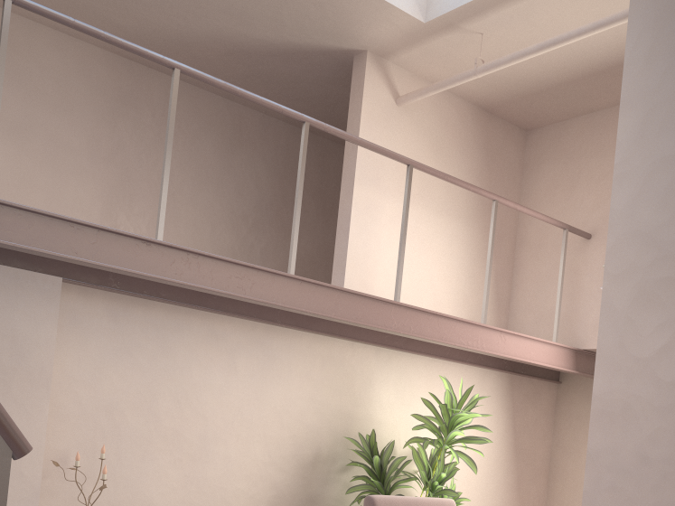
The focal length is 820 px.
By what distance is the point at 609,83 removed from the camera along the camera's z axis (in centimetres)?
676

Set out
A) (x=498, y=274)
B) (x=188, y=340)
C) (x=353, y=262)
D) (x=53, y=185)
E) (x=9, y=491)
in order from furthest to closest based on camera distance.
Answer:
(x=498, y=274)
(x=53, y=185)
(x=353, y=262)
(x=188, y=340)
(x=9, y=491)

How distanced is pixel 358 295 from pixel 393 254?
138 cm

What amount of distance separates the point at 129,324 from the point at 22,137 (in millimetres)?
2366

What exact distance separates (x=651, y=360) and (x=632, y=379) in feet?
0.14

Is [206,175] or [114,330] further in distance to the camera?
[206,175]

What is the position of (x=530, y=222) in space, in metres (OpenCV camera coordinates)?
(1.74, -0.26, 7.53)

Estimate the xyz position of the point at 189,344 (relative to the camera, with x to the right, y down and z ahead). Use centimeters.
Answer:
(-96, 59, 534)

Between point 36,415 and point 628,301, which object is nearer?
point 628,301

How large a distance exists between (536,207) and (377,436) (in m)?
2.67

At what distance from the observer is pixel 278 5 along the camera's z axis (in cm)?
626

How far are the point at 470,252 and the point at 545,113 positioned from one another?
53.3 inches

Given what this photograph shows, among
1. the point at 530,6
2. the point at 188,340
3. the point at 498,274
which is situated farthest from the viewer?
the point at 498,274

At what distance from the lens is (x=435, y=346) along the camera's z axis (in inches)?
263

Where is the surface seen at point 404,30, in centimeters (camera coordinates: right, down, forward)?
(49, -156, 637)

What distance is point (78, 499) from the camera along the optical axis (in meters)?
4.59

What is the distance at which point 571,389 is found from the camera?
7.52 m

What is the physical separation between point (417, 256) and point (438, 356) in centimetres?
84

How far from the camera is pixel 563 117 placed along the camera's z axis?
294 inches

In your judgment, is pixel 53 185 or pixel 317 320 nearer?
pixel 317 320

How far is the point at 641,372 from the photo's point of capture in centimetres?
127

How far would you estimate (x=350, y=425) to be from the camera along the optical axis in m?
6.07

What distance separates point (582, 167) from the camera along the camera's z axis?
723 centimetres
